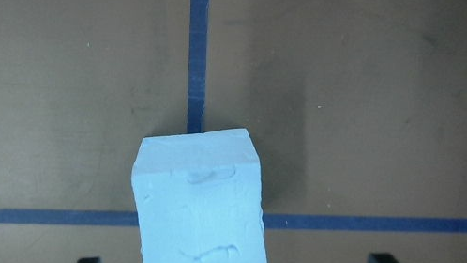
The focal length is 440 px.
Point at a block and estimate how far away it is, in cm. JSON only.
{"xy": [194, 182], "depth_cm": 19.8}
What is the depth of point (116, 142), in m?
0.254
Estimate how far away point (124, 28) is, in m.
0.239
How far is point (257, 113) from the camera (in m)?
0.252
